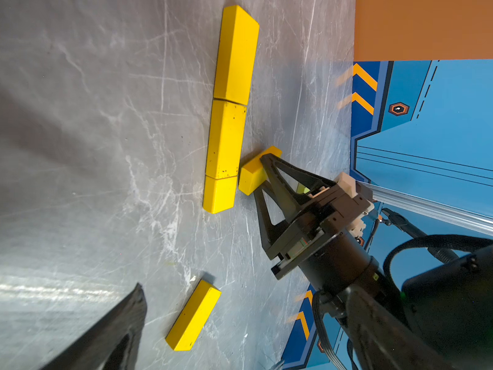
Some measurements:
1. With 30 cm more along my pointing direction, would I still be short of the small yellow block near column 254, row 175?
No.
